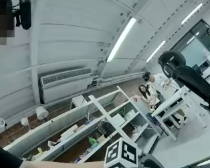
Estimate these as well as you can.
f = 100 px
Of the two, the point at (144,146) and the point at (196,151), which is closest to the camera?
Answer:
The point at (196,151).
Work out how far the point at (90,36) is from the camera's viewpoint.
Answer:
Approximately 7.8 ft.
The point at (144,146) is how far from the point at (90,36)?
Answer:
Approximately 9.6 ft.
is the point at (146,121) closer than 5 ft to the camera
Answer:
No.
